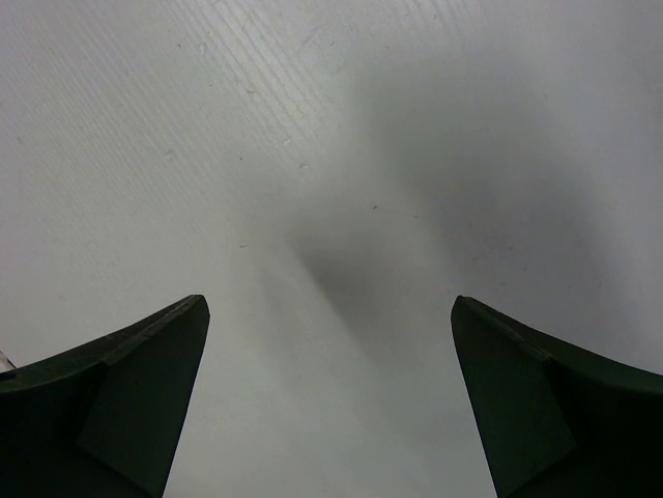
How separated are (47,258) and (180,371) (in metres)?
0.17

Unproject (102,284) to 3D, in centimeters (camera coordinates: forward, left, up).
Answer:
(23.3, 13.0, -2.1)

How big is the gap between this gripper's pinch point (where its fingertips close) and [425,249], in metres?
0.06

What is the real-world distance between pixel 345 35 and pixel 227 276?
0.12 metres

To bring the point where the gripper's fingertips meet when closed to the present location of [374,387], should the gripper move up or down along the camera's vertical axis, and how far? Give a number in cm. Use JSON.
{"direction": "down", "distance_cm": 5.4}

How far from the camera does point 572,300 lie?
17.3 centimetres

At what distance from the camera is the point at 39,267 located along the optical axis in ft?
0.78

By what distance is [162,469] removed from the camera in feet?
0.36

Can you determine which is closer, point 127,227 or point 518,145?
point 518,145

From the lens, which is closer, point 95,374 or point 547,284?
point 95,374

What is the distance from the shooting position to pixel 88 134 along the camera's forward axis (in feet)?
0.64

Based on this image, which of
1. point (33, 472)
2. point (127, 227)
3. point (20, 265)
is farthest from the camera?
point (20, 265)

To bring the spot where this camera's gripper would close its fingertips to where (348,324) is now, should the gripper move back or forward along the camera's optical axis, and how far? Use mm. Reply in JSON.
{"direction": "forward", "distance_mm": 56}

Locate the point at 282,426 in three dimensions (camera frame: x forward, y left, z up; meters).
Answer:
(0.246, 0.028, -0.109)

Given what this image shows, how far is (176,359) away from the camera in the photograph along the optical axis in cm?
12.1

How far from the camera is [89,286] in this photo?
0.24m

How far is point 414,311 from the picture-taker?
193 millimetres

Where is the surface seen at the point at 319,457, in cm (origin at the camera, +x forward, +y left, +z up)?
(25.0, 0.5, -12.9)

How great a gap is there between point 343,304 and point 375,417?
0.07 meters

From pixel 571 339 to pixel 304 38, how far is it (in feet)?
0.56

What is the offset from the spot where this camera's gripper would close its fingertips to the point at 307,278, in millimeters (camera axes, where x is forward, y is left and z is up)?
(50, 10, 6)

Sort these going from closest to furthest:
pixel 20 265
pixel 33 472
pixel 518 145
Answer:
pixel 33 472 → pixel 518 145 → pixel 20 265

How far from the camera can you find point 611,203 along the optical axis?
15.4 centimetres

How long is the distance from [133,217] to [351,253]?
11.4 cm

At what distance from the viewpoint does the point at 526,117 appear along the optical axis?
149mm

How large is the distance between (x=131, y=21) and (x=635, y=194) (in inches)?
8.28

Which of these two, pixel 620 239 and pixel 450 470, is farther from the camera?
pixel 450 470
